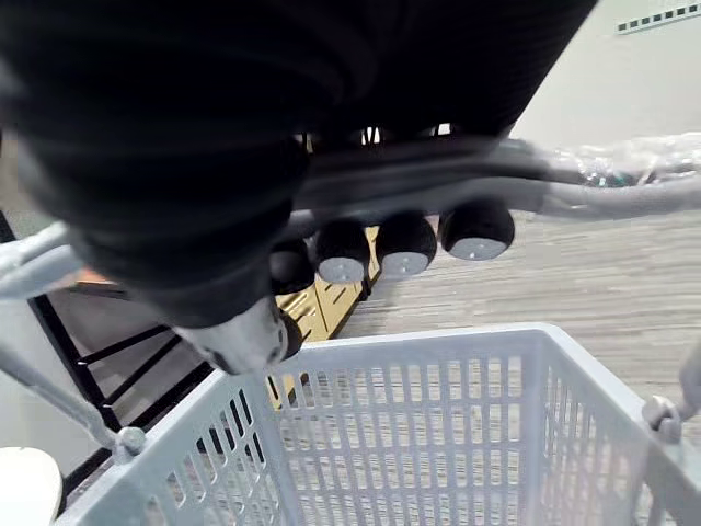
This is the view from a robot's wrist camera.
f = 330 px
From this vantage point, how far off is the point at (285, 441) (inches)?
11.5 inches
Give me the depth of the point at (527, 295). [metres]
1.436 metres
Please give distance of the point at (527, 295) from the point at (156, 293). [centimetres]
161.1 centimetres
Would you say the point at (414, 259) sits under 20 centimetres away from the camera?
yep
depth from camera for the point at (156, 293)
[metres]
0.064 metres
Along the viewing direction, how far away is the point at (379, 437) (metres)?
0.284 metres
